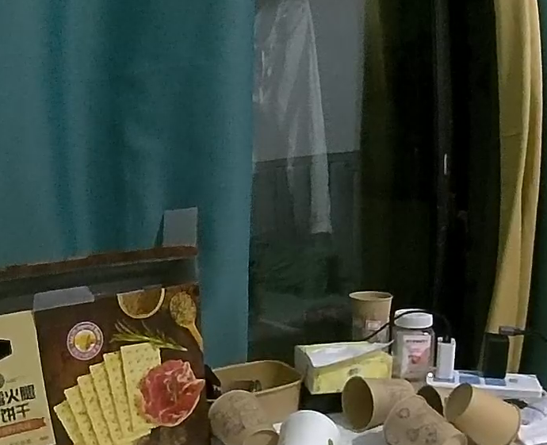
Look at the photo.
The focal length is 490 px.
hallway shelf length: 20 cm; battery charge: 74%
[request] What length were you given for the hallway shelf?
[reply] The hallway shelf is 20 cm long.
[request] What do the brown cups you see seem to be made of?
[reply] They seem to be made of paper.
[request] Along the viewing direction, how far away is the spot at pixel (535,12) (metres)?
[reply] It's roughly 1.067 m from the lens.
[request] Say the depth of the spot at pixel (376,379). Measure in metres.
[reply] Around 0.619 m.
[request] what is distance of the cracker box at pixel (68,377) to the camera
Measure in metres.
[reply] Approximately 0.463 m.
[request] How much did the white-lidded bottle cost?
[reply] Can't tell from the photo.
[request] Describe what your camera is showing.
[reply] A cluttered surface with paper cups, a tissue box, a bottle, a power strip and a large cracker box stands in front of a dark window with teal and yellow curtains.
